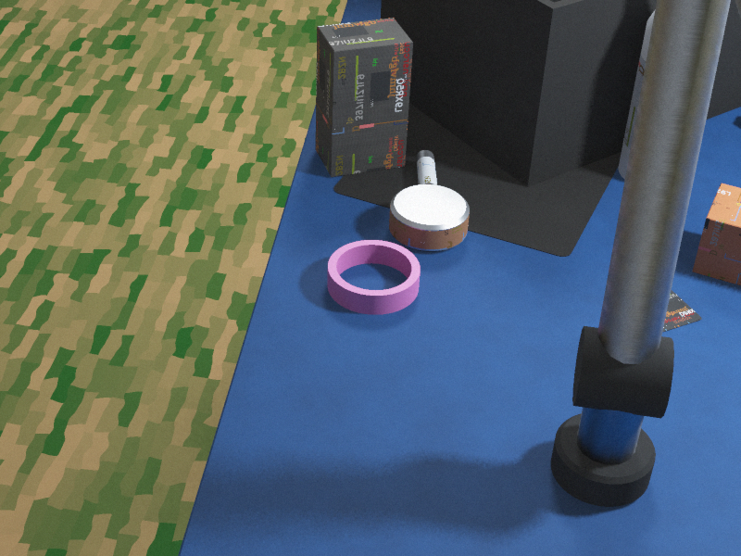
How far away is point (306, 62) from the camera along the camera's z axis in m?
2.958

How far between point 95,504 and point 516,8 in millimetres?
1001

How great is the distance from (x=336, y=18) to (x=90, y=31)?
0.648 metres

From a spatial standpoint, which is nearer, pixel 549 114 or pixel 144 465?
pixel 549 114

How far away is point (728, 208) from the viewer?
1.210 metres

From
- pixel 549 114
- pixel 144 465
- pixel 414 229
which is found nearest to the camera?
pixel 414 229

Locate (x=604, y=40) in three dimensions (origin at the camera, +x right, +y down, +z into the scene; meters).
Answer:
(0.257, -0.261, 1.296)

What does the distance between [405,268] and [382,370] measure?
0.149 metres

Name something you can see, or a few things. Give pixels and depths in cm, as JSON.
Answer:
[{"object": "battery", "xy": [426, 168], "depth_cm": 133.9}]

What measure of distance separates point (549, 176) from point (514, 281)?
20.5cm

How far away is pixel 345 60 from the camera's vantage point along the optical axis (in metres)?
1.268

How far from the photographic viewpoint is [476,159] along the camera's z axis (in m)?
1.398

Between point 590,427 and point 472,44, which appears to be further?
point 472,44

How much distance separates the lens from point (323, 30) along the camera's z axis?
129.6 centimetres

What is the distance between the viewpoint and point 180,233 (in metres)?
2.356

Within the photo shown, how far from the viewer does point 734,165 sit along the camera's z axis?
1413 mm

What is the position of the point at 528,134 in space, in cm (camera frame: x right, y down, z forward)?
(17.7, -16.1, 132.2)

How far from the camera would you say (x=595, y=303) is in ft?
3.903
